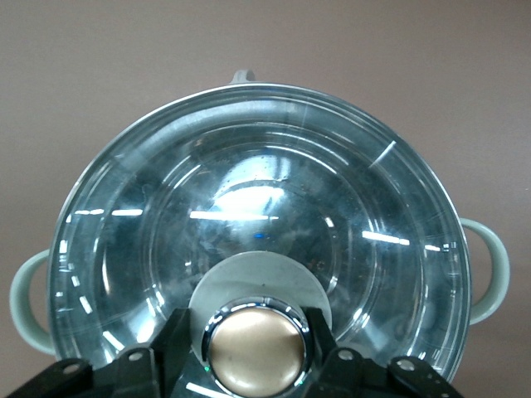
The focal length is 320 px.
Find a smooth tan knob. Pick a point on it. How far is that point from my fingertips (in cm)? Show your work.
Where the fingertips would meet: pixel (247, 324), depth ≈ 16.4 cm
Smooth tan knob: pixel (254, 347), depth ≈ 13.2 cm
Ahead = object depth − fingertip depth = 13.2 − 16.4 = -3.2 cm
Right of the fingertips ≈ 0.5 cm
Down from the fingertips ≈ -0.2 cm
Total distance = √(ahead² + right² + down²) = √((-3.2)² + 0.5² + (-0.2)²) = 3.2 cm
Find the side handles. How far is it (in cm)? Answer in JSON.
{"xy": [500, 269], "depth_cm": 20.1}
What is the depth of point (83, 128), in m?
0.311
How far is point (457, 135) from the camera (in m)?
0.316
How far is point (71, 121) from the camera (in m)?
0.311
